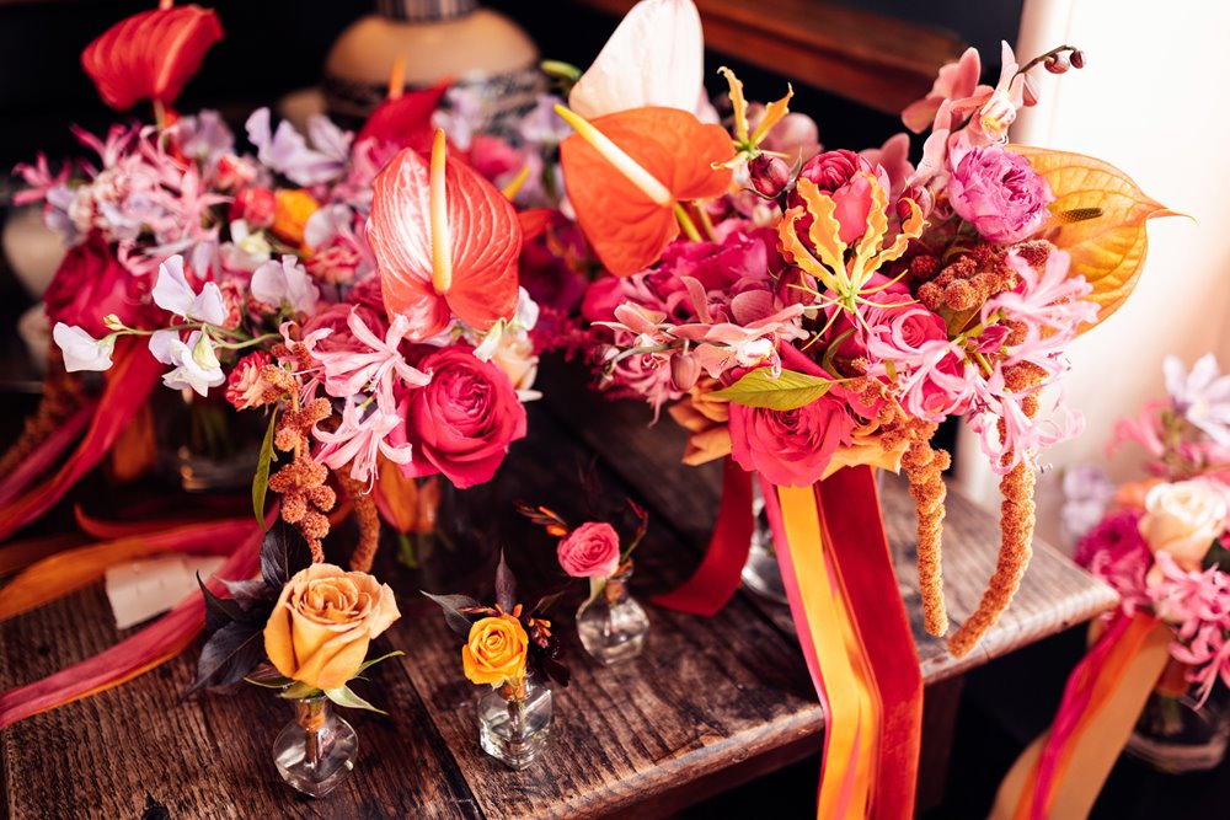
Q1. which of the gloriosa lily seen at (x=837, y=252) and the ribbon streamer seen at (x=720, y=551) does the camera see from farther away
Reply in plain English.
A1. It's the ribbon streamer.

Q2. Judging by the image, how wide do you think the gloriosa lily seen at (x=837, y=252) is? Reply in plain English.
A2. It measures about 2.8 inches.

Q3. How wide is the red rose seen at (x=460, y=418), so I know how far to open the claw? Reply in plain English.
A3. The red rose seen at (x=460, y=418): about 2.8 inches.

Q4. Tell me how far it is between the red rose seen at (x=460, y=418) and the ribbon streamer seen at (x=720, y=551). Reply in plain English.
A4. roughly 8.7 inches

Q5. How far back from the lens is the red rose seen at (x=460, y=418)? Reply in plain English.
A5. Looks like 35.3 inches.

